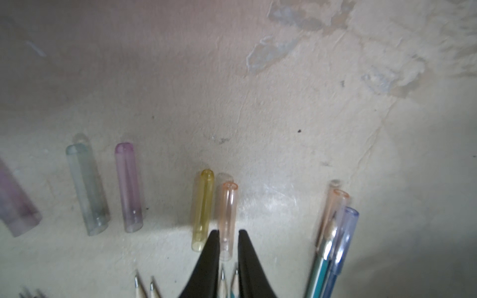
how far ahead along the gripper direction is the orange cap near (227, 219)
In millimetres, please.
15 millimeters
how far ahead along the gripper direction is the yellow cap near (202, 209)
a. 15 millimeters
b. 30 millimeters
a.
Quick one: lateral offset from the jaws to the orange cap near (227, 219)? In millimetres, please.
Left: 2 millimeters
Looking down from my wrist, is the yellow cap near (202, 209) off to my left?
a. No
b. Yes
b.
